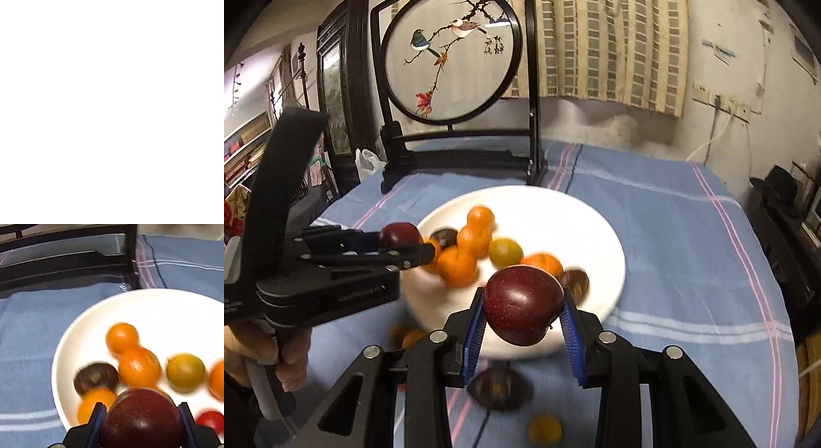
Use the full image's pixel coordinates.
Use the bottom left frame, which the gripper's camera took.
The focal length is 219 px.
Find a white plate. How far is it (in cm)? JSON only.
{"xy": [179, 309], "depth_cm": 28.7}
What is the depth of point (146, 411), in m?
0.09
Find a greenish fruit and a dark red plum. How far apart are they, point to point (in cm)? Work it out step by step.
Greenish fruit: pixel (185, 371), depth ≈ 19.9 cm
Dark red plum: pixel (142, 428), depth ≈ 8.8 cm
Gap across the image ≈ 4.3 cm
Depth gap = 19.9 - 8.8 = 11.1 cm
Distance = √(gap across the image² + depth gap²) = √(4.3² + 11.1²) = 11.9 cm
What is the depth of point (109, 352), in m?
0.24
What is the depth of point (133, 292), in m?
0.28
